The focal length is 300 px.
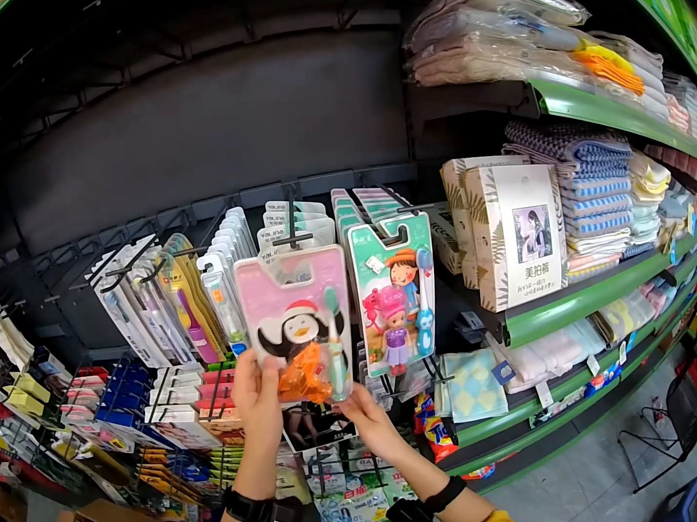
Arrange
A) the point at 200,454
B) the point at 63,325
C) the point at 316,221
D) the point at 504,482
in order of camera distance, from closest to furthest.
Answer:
1. the point at 316,221
2. the point at 63,325
3. the point at 200,454
4. the point at 504,482

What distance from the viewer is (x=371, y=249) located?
32.3cm

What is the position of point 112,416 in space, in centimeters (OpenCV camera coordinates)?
(-49.2, 33.1, 42.8)

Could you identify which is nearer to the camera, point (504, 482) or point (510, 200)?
point (510, 200)

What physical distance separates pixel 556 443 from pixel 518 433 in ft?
2.112

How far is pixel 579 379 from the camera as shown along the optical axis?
0.566 metres

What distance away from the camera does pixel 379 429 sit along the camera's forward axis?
12.80 inches

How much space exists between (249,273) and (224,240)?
0.129 m

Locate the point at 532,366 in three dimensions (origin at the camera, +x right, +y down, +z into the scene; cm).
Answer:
(40.2, 21.9, 53.3)

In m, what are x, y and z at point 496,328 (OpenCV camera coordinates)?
(0.195, 0.085, 0.353)

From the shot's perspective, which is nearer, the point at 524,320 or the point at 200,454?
the point at 524,320

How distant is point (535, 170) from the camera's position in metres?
0.331

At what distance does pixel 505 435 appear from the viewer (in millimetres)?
736

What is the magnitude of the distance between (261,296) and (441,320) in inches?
25.69

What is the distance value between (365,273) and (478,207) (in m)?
0.160

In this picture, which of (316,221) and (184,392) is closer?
(316,221)

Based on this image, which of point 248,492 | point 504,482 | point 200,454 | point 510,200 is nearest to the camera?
point 248,492

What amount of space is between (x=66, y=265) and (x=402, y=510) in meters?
0.733

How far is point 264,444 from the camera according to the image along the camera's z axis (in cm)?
26.6

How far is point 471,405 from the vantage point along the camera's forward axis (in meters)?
0.533

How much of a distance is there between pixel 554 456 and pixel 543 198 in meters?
1.438

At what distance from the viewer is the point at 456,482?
29.2 centimetres

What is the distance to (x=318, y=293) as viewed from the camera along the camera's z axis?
28.4 cm
